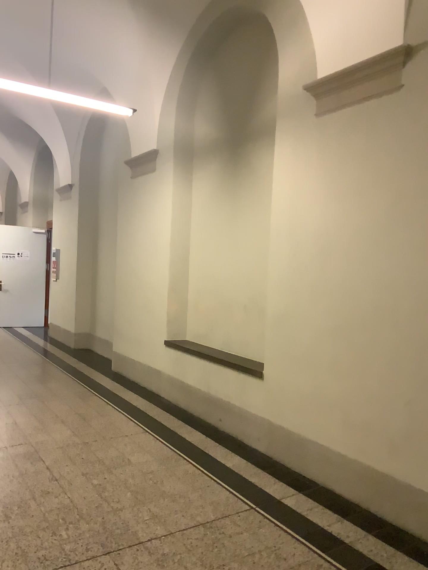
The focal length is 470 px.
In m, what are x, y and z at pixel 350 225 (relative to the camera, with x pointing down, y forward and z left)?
(-0.39, 3.39, -0.98)

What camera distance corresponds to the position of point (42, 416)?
4688mm

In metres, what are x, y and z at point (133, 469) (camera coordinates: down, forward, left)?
(1.46, 3.61, 0.61)

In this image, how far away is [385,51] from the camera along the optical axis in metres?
3.17

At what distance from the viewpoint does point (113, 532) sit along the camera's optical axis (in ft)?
9.13

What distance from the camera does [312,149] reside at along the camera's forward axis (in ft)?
12.2

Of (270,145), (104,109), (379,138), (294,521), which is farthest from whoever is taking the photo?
(270,145)

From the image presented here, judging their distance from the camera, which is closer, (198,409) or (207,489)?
(207,489)

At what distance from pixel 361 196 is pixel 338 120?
63 cm

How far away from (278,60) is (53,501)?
3.83 m

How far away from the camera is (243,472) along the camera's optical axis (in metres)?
3.65

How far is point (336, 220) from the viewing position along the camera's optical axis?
3.49 metres

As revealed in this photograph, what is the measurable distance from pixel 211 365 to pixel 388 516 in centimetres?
223

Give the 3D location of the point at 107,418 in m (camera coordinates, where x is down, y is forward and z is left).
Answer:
(1.40, 4.72, 1.06)

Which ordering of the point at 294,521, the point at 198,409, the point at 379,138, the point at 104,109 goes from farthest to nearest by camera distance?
the point at 198,409 → the point at 104,109 → the point at 379,138 → the point at 294,521

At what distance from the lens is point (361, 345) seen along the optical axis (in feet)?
10.8

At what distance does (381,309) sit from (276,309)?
1.04 meters

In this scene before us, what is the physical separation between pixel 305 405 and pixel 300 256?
3.88ft

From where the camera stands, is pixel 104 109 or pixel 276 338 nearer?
pixel 276 338

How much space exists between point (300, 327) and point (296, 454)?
1.01 m

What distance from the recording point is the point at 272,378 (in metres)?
4.06

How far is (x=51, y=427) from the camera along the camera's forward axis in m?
4.40

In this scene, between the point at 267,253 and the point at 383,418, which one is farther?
the point at 267,253
